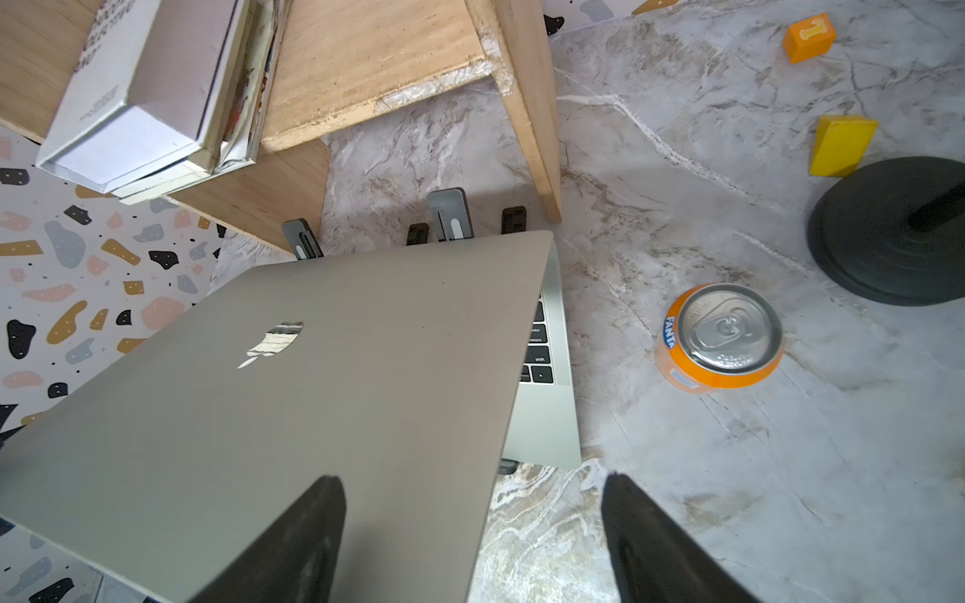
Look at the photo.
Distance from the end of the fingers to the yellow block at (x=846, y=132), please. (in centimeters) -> Looks like 41.0 cm.
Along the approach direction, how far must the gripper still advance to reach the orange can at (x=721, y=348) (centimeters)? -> About 11.2 cm along the axis.
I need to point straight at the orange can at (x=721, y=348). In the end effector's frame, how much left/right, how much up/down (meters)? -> You'd move 0.150 m right and 0.030 m down.
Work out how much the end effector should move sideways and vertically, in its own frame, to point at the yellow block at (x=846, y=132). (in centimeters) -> Go 31.2 cm right and 7.8 cm up.
